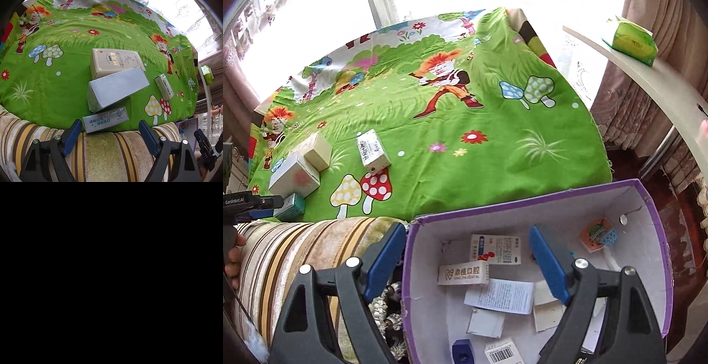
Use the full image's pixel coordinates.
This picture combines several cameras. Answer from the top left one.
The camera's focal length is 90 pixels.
Q: What's the distance to the beige gold-trimmed box at (115, 62) from the camera position?
A: About 134 mm
Q: Determine the physical width of the flat white toothpaste carton at (105, 121).
A: About 24 mm
Q: How much is the distance from the small medicine box at (164, 87) to the green cartoon sheet at (55, 86)?
A: About 262 mm
Q: What's the camera's distance to the flat white toothpaste carton at (105, 121)?
A: About 123 mm
Q: Which is nearer in depth, the plain grey box at (117, 89) or the small medicine box at (164, 87)?
A: The plain grey box
